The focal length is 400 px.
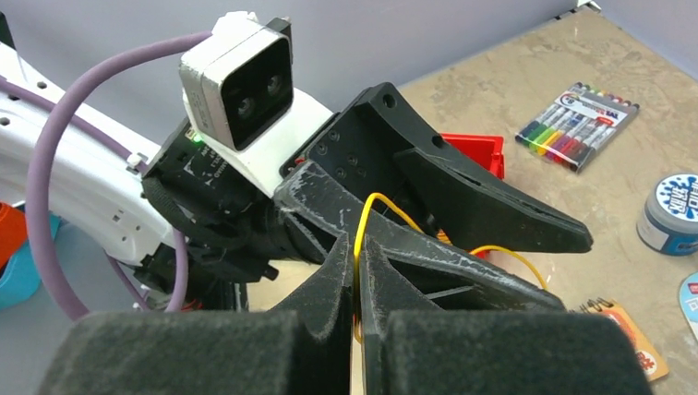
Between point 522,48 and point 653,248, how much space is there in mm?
408

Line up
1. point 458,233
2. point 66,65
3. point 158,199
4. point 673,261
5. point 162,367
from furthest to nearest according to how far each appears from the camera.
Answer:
point 66,65
point 673,261
point 158,199
point 458,233
point 162,367

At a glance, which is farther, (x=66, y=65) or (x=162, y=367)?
(x=66, y=65)

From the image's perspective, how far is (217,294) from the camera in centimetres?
57.0

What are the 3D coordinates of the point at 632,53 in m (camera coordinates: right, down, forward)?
(0.441, -0.225, 0.604)

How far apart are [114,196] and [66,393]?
0.297 m

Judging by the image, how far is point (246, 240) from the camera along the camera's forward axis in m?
0.270

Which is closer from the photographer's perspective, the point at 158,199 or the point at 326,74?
the point at 158,199

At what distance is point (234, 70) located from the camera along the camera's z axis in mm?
153

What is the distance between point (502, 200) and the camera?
17.8 centimetres

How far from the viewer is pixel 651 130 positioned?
518 mm

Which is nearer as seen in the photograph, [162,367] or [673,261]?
[162,367]

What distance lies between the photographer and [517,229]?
183mm

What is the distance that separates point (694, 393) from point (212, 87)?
47.6 cm

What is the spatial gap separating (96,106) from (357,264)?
0.727 meters

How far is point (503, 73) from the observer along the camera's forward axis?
0.668 m

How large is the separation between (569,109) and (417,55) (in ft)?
0.972

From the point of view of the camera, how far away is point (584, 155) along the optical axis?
1.692ft

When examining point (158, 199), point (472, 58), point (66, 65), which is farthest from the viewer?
point (472, 58)

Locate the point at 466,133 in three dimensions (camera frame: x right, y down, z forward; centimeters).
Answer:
(18.3, -10.0, 61.9)

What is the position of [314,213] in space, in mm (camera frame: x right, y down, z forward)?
(-14, 6, 162)

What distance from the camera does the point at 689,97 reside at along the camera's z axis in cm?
52.8

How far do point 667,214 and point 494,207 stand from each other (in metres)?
0.325
